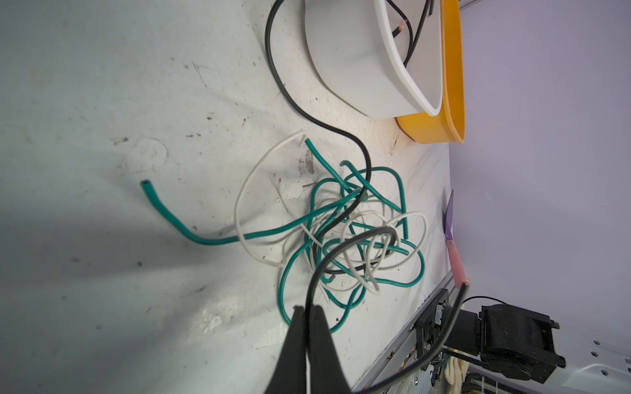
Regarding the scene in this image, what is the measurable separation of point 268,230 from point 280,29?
12.8 cm

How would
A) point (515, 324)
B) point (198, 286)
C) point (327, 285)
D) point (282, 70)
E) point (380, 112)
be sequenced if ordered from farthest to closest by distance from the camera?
point (515, 324) > point (380, 112) > point (327, 285) > point (282, 70) > point (198, 286)

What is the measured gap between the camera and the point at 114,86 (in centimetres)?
8.5

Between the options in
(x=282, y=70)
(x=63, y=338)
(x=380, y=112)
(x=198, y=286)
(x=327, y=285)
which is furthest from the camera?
(x=380, y=112)

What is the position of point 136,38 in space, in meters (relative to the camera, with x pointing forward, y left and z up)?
(0.092, 0.072, 0.060)

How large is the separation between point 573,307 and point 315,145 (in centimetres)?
74.0

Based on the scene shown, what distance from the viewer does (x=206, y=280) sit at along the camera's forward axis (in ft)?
0.35

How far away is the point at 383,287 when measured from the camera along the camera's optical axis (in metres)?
0.26

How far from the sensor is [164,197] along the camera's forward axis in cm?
9.7

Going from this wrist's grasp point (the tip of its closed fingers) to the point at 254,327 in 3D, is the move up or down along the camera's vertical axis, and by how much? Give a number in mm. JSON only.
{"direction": "down", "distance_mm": 20}

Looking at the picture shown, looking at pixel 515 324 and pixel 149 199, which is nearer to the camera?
pixel 149 199

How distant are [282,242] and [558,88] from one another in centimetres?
77.0

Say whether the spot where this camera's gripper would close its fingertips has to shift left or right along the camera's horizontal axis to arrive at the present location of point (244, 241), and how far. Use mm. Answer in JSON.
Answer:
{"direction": "left", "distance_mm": 35}

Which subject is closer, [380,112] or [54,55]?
[54,55]

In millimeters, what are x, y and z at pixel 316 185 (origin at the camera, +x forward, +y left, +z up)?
(172, -5, 6)

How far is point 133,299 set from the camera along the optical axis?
87mm

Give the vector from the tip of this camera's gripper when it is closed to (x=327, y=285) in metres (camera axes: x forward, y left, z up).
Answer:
(0.081, -0.015, -0.016)

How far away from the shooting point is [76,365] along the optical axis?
0.07 meters

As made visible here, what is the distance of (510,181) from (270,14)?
711 mm

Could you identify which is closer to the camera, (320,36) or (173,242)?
(173,242)

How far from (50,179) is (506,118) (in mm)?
822

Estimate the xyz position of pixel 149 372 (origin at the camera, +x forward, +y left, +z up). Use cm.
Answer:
(9.0, 6.5, -6.8)

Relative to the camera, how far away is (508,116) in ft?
1.93

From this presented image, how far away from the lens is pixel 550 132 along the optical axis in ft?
1.76

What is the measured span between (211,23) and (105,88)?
62 mm

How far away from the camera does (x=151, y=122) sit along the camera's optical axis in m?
0.09

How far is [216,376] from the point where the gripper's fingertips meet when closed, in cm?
5.8
